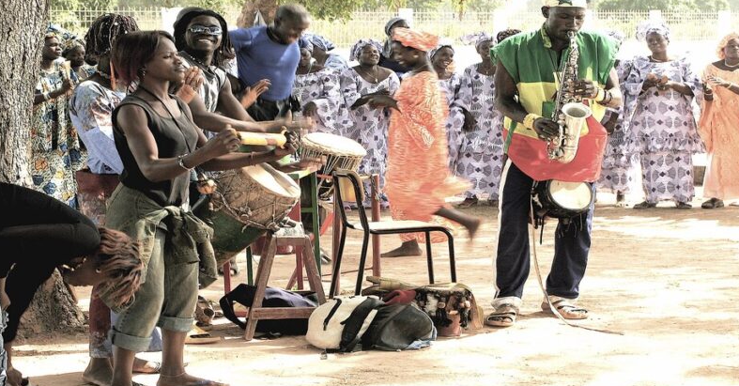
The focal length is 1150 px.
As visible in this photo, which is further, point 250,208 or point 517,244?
point 517,244

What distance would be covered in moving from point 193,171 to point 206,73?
55 cm

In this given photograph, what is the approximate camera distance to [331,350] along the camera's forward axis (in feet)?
20.0

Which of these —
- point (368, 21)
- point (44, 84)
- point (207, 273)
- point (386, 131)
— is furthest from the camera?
point (368, 21)

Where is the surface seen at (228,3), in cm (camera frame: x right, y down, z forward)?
(-309, -417, 2508)

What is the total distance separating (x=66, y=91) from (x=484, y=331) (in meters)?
5.04

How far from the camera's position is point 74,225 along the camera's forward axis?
4.12 meters

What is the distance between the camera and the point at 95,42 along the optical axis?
18.9ft

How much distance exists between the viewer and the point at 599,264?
9.43m

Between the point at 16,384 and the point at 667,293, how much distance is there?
488 centimetres

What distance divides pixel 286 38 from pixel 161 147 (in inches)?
134

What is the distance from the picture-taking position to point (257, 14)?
1233 centimetres

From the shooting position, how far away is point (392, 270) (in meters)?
9.11

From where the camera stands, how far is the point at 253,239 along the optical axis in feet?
19.7

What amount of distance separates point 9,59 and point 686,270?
5.47m

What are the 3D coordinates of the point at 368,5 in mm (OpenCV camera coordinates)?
(-16, -3236, 19725)

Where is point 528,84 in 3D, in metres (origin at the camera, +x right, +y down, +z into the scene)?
(0.93, -0.64, 6.74)

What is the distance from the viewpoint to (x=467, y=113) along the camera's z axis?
1365 centimetres

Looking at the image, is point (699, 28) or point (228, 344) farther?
point (699, 28)

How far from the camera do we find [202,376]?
5393 millimetres

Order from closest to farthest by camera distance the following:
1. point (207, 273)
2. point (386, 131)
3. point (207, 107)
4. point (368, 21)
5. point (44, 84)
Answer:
point (207, 273) → point (207, 107) → point (44, 84) → point (386, 131) → point (368, 21)

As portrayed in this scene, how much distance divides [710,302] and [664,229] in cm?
425
